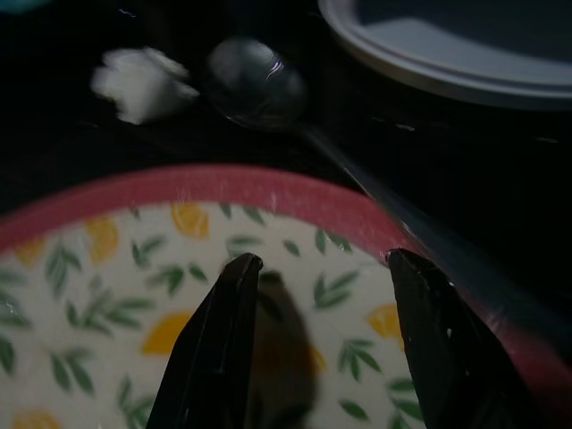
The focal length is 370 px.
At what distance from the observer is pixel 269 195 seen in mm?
129

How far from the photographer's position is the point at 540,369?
9.2cm

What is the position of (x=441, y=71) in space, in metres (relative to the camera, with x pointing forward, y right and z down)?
(0.176, 0.073, -0.068)

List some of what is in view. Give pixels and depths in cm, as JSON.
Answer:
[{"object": "leaf-patterned plate", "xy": [117, 278], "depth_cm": 12.0}]

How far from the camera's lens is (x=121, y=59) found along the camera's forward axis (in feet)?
0.59

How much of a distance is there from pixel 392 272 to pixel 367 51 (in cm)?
12.8

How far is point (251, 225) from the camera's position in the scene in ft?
0.41

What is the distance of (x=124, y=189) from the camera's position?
0.14 metres

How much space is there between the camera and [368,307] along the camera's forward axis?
0.11 metres

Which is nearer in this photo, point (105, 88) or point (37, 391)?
point (37, 391)

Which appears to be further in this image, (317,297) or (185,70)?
(185,70)

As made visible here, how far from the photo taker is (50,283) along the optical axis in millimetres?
121

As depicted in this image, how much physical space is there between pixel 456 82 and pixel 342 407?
5.91 inches

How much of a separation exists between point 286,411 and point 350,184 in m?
0.09

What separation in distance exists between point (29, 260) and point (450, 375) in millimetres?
134

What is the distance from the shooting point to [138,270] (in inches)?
4.76

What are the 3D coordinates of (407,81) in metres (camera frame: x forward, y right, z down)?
(0.182, 0.059, -0.065)

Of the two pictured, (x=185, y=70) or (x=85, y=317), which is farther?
(x=185, y=70)
